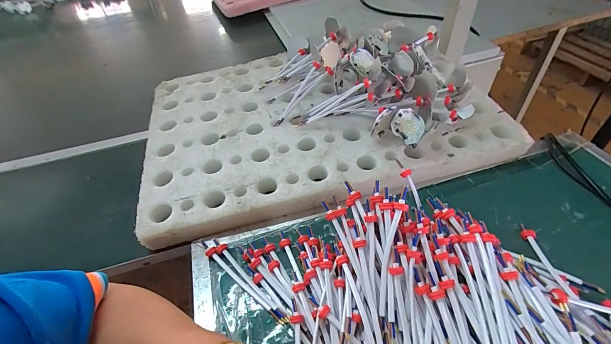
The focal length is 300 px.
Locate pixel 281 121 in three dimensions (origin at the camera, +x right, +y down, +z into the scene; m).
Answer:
(-0.039, -0.080, 0.484)

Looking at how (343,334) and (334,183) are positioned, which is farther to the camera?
(334,183)

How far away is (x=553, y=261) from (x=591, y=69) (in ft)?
7.18

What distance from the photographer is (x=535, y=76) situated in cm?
106.5

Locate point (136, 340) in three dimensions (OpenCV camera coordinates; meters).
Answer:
(-0.131, 0.131, 0.234)

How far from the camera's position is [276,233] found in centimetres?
38.2

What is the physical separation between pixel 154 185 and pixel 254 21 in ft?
2.47

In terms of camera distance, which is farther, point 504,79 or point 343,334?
point 504,79

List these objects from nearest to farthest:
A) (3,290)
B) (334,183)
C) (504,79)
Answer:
1. (3,290)
2. (334,183)
3. (504,79)

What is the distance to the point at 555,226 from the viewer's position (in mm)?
365

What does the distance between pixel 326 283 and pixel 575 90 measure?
234.2 cm

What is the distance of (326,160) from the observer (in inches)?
16.64

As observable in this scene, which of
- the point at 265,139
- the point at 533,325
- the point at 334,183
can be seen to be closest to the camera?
the point at 533,325

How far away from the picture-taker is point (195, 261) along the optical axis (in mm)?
361

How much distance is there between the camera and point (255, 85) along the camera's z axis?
556 mm

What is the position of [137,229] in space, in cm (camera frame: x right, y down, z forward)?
(-20.8, 7.1, 37.3)

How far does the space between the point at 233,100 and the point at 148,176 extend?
0.644 ft

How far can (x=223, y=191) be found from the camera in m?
0.40

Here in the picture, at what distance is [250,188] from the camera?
0.40 meters

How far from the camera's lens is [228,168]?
0.42m

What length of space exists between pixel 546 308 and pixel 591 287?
0.11m

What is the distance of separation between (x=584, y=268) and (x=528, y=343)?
0.525ft

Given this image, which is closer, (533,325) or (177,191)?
(533,325)
